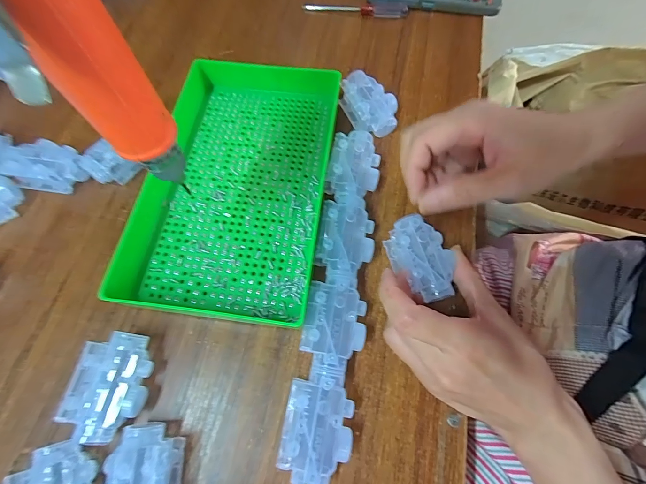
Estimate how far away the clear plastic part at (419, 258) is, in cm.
25.4
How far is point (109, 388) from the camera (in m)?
0.207
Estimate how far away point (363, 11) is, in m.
0.389
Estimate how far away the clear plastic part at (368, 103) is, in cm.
32.0
